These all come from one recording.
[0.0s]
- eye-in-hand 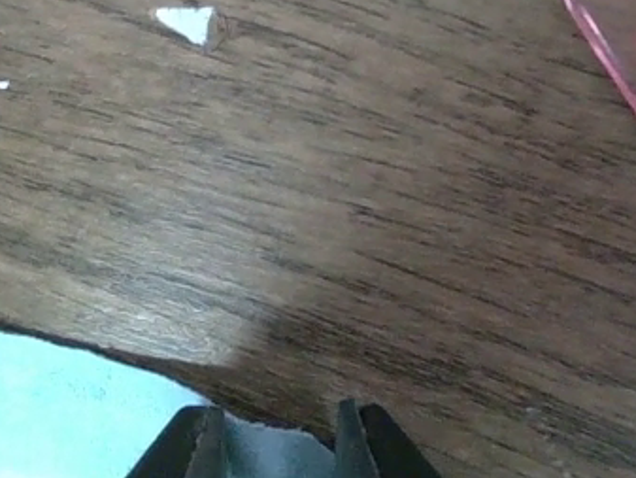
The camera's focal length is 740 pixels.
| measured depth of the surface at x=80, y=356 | 10.4 centimetres. |
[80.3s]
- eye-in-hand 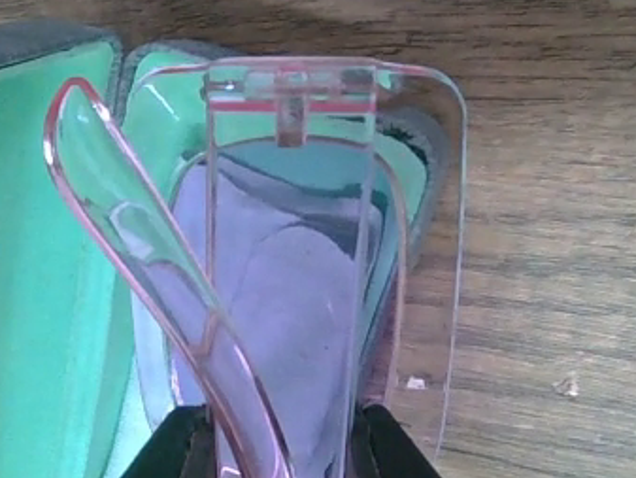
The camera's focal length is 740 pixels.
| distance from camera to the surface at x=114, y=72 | 15.3 centimetres. |
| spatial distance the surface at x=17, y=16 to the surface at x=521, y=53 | 11.9 centimetres. |
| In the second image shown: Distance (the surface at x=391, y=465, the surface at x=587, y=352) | 9.3 centimetres. |
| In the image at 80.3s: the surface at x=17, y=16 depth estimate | 17.3 centimetres. |
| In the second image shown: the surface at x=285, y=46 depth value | 15.5 centimetres. |
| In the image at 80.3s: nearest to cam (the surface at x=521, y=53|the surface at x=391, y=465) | The surface at x=391, y=465. |
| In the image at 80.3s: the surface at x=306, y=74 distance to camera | 13.5 centimetres. |
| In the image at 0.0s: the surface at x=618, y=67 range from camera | 8.8 centimetres. |
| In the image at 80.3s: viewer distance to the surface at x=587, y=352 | 15.7 centimetres. |
